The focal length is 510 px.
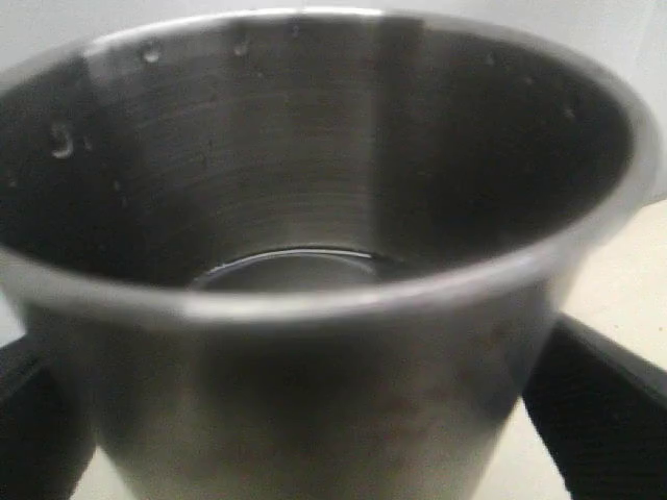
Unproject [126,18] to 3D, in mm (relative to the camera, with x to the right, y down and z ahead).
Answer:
(-61, -62, 155)

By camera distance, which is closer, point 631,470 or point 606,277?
point 631,470

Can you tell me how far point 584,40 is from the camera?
0.238m

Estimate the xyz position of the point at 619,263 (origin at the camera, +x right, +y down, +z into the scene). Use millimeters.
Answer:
(151, 19, 271)

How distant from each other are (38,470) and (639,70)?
29.9cm

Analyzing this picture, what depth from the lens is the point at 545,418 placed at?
0.355 ft

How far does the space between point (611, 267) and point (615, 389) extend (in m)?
0.208

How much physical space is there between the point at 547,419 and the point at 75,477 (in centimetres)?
9.4

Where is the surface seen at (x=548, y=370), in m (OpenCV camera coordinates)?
(0.045, 0.030, 0.107)

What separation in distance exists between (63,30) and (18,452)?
0.391 ft

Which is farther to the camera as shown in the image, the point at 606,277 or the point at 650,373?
the point at 606,277

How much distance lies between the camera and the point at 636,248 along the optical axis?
28.1 cm

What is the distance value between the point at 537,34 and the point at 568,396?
0.574 feet

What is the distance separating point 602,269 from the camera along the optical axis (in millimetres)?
268

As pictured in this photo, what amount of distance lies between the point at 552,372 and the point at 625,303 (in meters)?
0.170

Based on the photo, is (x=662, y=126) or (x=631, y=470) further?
(x=662, y=126)

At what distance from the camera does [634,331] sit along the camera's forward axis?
23.2 cm

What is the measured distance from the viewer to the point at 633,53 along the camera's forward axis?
0.844ft

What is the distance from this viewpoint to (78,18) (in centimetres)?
15.0

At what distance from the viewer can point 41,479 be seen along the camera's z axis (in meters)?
0.086

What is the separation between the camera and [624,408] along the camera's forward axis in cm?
8.3
